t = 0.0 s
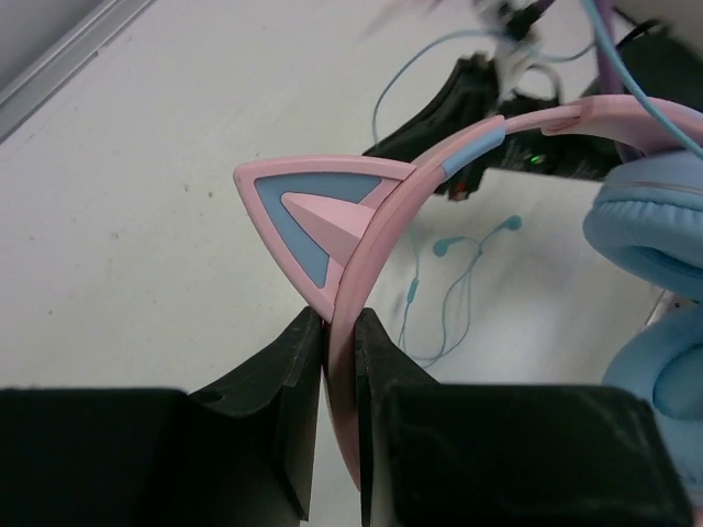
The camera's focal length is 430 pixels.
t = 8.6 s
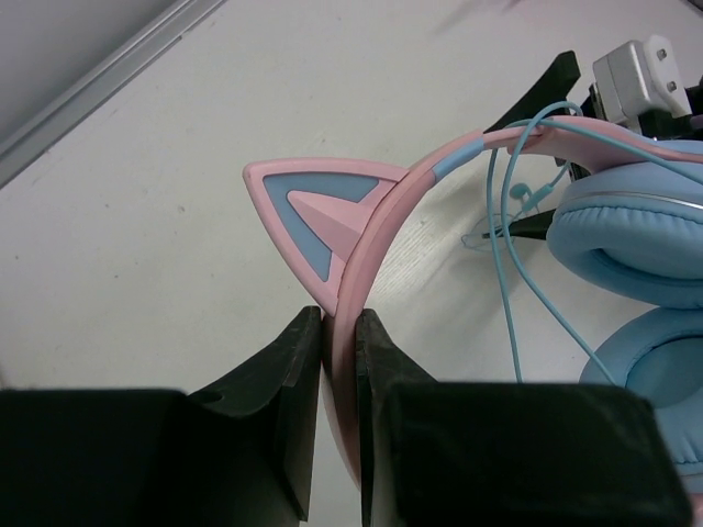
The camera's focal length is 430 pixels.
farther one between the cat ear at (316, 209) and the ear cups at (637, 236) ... The ear cups
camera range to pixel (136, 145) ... 0.48 m
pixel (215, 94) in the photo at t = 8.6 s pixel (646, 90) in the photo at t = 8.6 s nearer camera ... Pixel (646, 90) in the photo at t = 8.6 s
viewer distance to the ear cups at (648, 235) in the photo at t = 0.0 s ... 0.16 m
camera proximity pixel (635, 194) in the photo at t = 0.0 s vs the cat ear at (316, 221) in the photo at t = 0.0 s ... The cat ear at (316, 221) in the photo at t = 0.0 s
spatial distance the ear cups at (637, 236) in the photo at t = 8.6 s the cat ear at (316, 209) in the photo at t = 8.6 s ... 0.12 m
